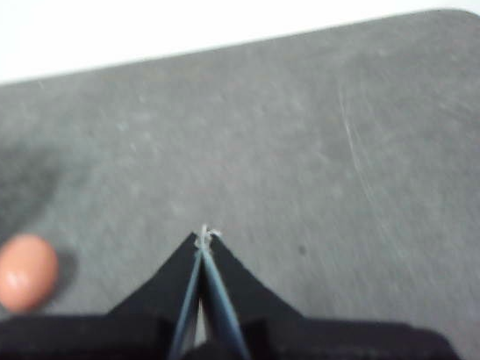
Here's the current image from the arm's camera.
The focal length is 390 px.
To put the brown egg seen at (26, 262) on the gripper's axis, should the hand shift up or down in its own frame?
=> Down.
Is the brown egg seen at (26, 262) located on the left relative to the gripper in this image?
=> Yes.
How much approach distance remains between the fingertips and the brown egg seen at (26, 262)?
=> 123 mm.
